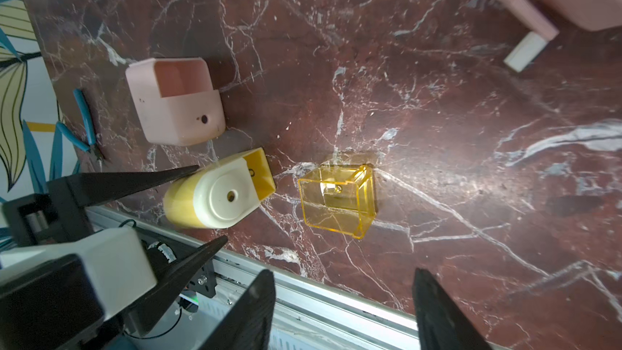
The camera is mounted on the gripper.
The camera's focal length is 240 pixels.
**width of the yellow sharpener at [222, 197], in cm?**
5.1 cm

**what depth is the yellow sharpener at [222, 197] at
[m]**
0.200 m

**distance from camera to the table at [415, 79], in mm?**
182 mm

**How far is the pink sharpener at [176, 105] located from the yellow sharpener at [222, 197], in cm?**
9.4 cm

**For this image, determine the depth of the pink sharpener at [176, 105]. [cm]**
22.4 cm

